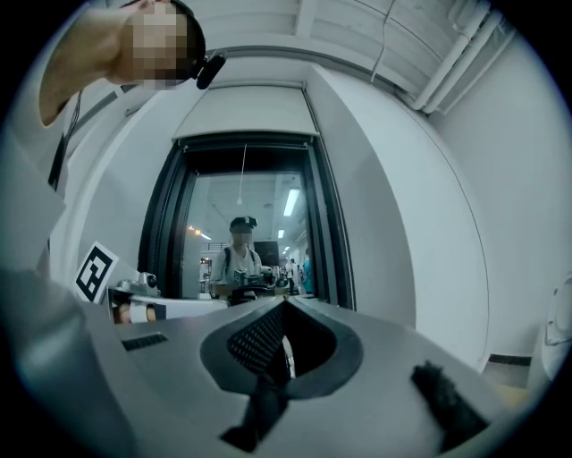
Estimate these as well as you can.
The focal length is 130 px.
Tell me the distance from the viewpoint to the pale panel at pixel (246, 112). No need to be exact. 0.58 meters
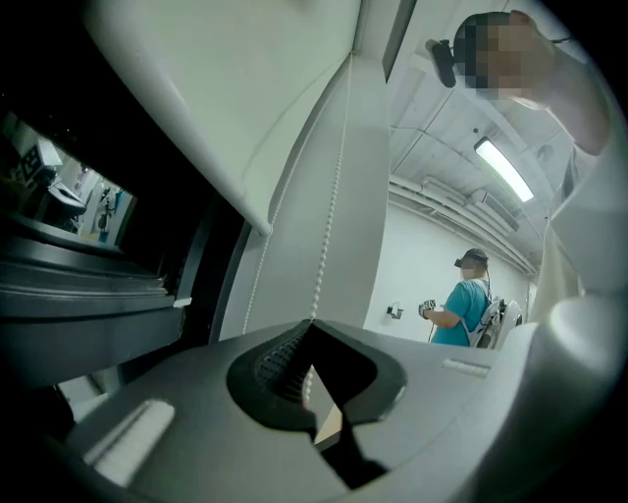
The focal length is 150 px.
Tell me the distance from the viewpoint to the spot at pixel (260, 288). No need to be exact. 0.22 meters
